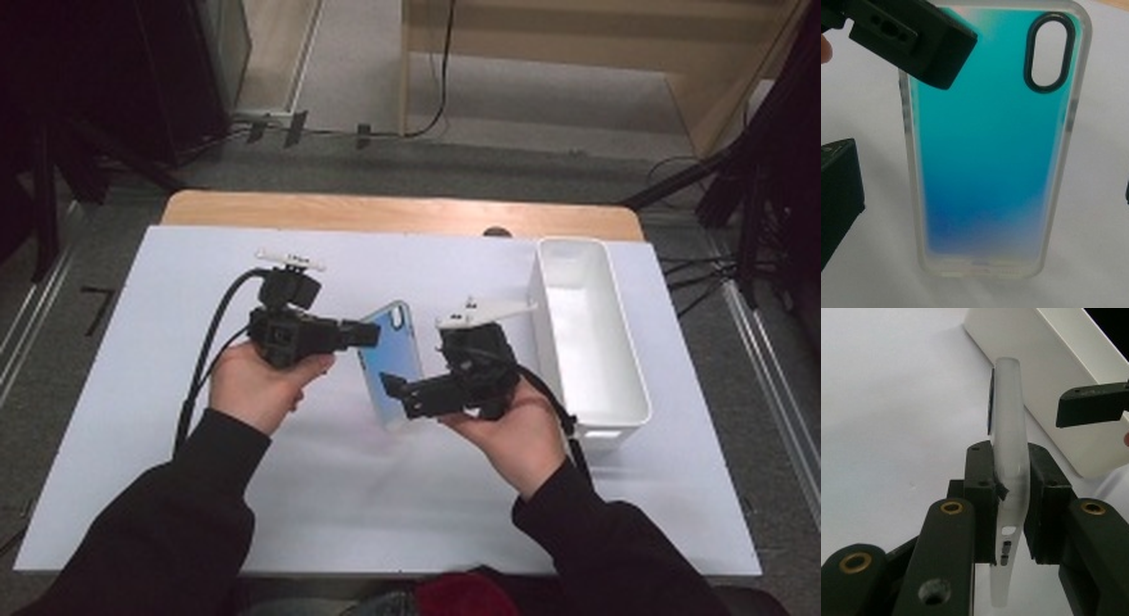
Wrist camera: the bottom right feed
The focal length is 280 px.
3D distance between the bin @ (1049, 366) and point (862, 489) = 228 mm.
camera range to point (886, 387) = 273 mm.
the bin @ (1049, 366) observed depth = 303 mm.
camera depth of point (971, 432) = 299 mm.
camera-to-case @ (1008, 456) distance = 89 mm.
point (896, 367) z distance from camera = 290 mm.
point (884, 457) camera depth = 241 mm.
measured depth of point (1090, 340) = 349 mm.
